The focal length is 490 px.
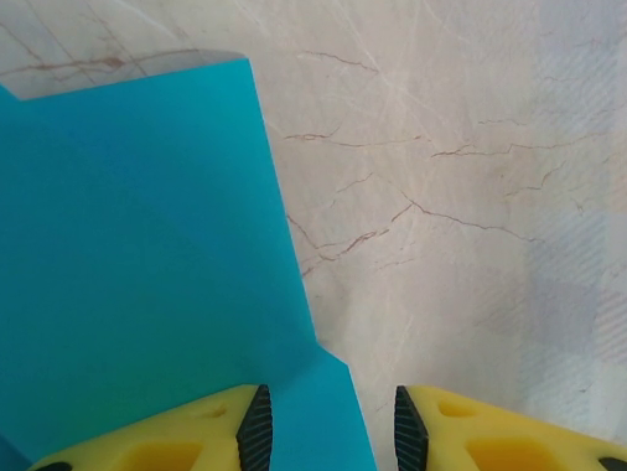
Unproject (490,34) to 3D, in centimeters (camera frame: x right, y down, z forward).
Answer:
(5.5, -6.3, 14.9)

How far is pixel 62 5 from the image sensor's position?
2.60 inches

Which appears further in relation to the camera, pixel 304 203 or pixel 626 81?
pixel 626 81

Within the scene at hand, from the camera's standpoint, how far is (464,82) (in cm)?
14.1

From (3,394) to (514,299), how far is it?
171mm

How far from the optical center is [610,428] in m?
0.337

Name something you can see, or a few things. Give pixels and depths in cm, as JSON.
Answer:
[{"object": "plane", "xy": [113, 275], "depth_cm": 7.4}]

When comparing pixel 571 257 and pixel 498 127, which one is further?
pixel 571 257

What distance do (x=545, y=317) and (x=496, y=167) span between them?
0.089 metres

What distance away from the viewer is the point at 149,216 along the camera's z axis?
0.252 ft

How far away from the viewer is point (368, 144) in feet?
0.375

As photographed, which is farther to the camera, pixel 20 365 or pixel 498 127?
pixel 498 127

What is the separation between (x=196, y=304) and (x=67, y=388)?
0.075ft

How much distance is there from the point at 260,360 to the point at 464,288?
0.085m

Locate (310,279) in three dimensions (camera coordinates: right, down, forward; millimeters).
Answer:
(-1, 10, 106)

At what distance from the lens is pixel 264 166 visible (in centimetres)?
9.1

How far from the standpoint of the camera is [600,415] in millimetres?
311

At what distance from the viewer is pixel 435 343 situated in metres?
0.148
